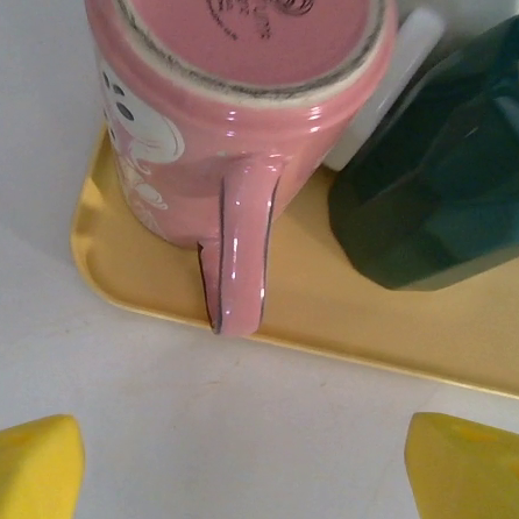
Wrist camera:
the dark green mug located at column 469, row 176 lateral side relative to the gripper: Right
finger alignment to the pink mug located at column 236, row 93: 2 millimeters to the left, 62 millimeters up
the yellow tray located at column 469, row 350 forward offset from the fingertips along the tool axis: 120 millimeters
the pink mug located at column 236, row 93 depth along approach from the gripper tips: 47 millimeters
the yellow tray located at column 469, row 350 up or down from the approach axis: Down
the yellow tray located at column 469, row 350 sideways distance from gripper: 115 millimeters to the right
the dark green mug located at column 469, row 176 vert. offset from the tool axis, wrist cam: 35 millimeters up
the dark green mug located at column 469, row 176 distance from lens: 146 millimeters
